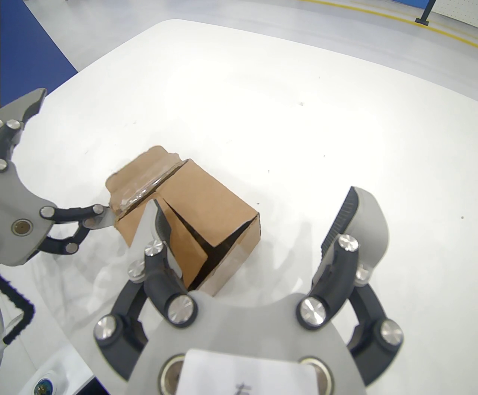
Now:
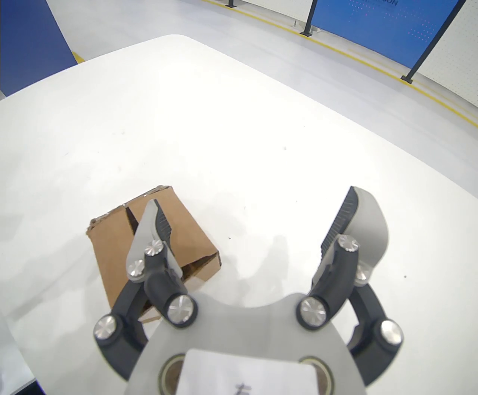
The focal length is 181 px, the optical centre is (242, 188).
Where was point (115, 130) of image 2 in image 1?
[127, 120]
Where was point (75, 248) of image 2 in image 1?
[109, 235]
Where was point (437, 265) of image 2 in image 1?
out of view
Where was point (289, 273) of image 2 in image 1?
hidden
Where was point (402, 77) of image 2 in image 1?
[416, 20]
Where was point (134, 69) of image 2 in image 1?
[134, 61]
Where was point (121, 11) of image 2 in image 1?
[112, 21]
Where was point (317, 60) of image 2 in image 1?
[319, 19]
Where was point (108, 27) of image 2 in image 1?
[103, 40]
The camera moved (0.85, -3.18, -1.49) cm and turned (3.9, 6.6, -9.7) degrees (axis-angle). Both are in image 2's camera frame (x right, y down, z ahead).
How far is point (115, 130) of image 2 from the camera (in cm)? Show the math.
Match in image 1: (127, 120)
Lens distortion: too large to triangulate
Depth ≈ 29.8 cm
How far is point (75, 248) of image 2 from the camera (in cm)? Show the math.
Match in image 1: (109, 235)
Lens distortion: too large to triangulate
Depth ≈ 19.6 cm
